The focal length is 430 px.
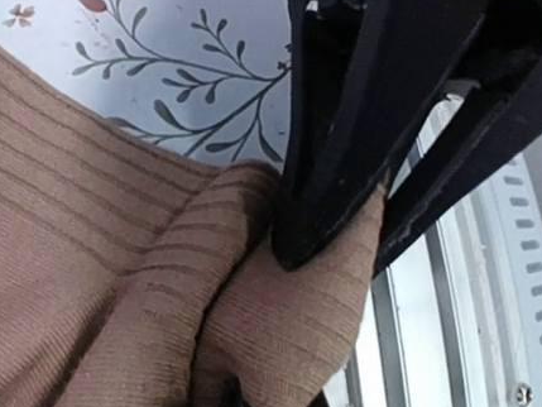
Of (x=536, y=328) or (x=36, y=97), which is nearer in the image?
(x=36, y=97)

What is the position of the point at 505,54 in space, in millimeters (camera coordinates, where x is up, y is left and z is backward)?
(31, -49, -78)

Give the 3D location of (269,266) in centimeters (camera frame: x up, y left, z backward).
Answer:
(-1.4, 0.0, -9.7)

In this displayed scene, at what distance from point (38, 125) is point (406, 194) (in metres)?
0.096

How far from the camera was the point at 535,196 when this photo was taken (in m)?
0.192

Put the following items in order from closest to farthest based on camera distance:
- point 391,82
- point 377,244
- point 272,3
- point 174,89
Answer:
point 391,82
point 377,244
point 174,89
point 272,3

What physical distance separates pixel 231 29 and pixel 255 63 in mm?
16

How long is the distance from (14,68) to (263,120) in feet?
0.262

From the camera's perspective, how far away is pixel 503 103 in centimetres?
7.8

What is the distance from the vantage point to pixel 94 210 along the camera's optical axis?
0.103 meters

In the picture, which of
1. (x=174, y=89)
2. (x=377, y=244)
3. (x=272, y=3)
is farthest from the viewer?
(x=272, y=3)

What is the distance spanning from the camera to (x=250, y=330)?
0.085 m

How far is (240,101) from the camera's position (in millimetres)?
138

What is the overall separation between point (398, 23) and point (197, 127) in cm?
7.6

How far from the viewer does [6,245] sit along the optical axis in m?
0.088

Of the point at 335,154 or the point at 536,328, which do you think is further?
the point at 536,328

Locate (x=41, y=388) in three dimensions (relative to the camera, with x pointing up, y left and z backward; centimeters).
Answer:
(-4.1, 5.0, -7.9)

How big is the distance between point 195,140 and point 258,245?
1.60 inches

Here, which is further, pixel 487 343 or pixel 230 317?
pixel 487 343

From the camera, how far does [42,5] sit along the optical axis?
4.65 inches

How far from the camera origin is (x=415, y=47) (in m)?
0.069

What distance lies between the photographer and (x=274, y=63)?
0.149 metres
